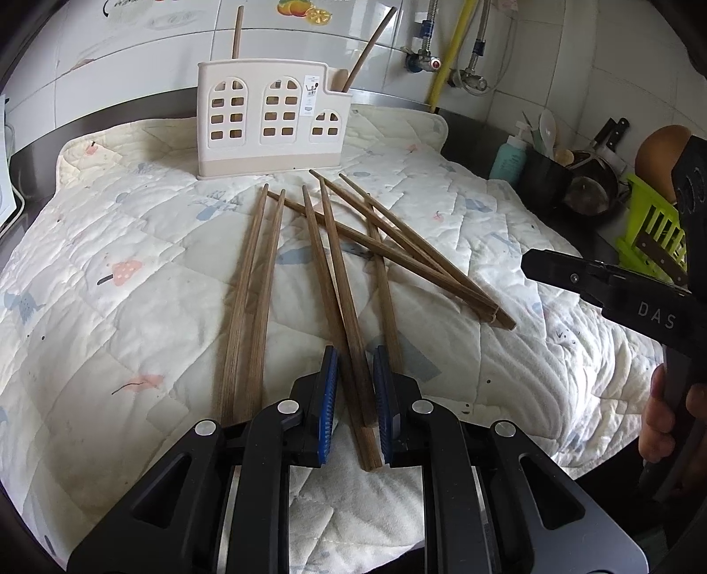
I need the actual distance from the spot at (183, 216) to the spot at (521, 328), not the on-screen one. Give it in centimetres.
28.8 cm
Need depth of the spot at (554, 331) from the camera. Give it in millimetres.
170 mm
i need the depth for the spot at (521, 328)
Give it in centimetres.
16.7 cm
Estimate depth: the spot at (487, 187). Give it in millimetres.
406 mm
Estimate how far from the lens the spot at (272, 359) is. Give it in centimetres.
12.3 cm
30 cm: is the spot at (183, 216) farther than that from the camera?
no
